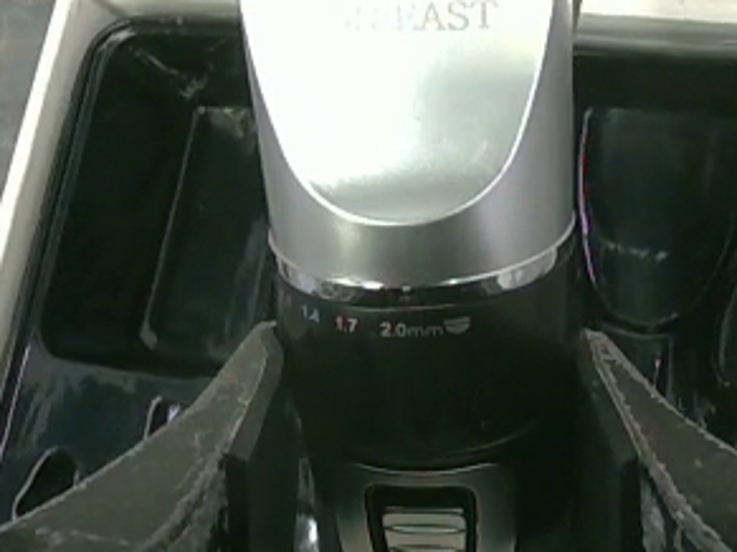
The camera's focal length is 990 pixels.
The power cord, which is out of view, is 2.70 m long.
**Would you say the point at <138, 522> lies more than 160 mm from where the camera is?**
No.

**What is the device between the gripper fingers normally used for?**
Trimming or cutting hair

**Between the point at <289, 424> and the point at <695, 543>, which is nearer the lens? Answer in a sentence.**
Comparing the point at <695, 543> with the point at <289, 424>, the nearer to the camera is the point at <695, 543>.

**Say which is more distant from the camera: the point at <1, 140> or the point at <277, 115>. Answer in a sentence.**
Between the point at <1, 140> and the point at <277, 115>, the more distant from the lens is the point at <1, 140>.

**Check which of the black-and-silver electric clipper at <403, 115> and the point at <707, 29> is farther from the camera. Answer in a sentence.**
Depth comparison of the black-and-silver electric clipper at <403, 115> and the point at <707, 29>: the farther is the point at <707, 29>.

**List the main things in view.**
Electric clipper, two gripper fingers, black molded tray

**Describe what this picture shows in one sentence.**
A black-and-silver electric clipper sits between two dark gripper fingers, above a glossy black molded tray with a pale rim.

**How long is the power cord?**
The power cord is 2.70 m long.

